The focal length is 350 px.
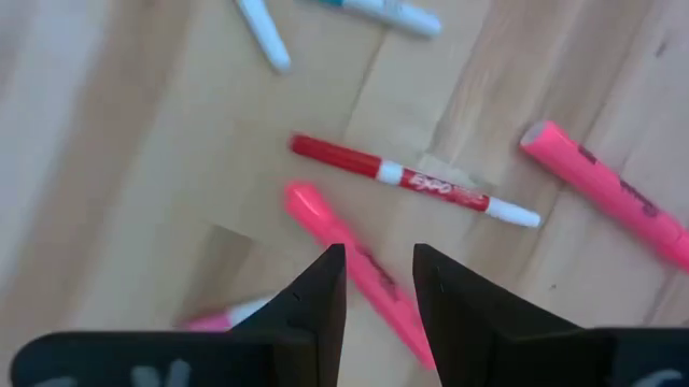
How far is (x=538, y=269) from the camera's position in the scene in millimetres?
194

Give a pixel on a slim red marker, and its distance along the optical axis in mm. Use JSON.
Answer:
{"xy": [415, 184], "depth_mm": 180}

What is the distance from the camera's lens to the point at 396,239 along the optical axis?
0.624 feet

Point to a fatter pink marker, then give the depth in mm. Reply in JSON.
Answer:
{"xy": [608, 194], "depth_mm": 176}

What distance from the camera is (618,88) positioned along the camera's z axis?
188 mm

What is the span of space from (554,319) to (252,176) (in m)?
0.155

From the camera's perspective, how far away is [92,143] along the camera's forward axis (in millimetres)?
182

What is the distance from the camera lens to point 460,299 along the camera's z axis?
7.1 cm

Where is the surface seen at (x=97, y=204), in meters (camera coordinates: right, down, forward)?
(-0.132, 0.005, 0.184)

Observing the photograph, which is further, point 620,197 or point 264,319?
point 620,197

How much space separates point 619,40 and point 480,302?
199 millimetres

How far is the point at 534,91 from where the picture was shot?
0.187 metres

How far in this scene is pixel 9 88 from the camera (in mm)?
179

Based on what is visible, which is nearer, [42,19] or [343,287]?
[343,287]

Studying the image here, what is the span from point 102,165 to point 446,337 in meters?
0.189

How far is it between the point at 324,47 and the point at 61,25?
0.443ft

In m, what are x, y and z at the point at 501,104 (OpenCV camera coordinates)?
(0.083, -0.049, 0.187)

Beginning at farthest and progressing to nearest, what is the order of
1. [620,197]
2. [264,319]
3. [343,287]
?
[620,197] > [343,287] > [264,319]

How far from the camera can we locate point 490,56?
18.5cm
